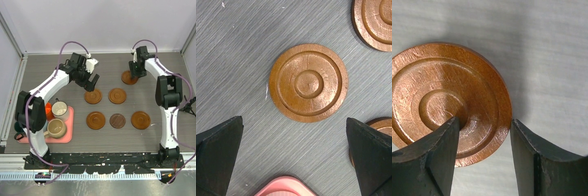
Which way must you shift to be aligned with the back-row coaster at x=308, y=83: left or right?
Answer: right
